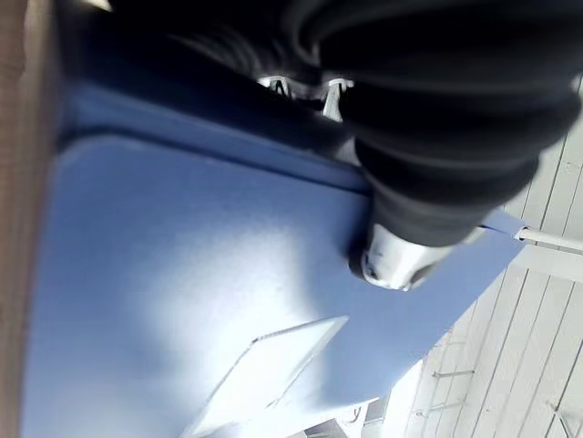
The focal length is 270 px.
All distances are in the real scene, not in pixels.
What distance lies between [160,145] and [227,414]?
0.125m

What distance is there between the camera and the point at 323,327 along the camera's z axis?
11.5cm

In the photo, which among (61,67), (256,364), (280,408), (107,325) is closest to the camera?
(61,67)

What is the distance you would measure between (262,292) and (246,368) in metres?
0.043

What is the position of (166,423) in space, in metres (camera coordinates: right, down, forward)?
(-0.051, 0.077, 0.107)

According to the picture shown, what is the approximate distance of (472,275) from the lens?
162 millimetres

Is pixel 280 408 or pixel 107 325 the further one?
pixel 280 408

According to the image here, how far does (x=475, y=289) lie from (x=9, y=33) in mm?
272

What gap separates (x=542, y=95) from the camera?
39 millimetres

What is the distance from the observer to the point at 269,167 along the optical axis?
6.1 centimetres

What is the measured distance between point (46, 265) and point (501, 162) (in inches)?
3.43

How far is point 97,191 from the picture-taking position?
50 millimetres

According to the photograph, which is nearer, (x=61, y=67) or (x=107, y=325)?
(x=61, y=67)

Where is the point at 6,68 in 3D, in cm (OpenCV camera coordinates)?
(-12.2, -6.6, 11.2)

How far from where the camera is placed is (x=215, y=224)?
63mm

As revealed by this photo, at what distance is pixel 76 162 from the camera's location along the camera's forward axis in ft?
0.153

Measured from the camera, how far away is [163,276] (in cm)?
6.5

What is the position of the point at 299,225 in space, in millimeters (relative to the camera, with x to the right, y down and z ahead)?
(0, 0, 75)

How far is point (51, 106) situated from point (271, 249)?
52 millimetres

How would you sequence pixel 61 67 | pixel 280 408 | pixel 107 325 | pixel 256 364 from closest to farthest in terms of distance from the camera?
pixel 61 67, pixel 107 325, pixel 256 364, pixel 280 408

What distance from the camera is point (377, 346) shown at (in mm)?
157

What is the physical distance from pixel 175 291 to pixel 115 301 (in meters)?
0.013

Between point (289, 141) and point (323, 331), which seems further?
point (323, 331)
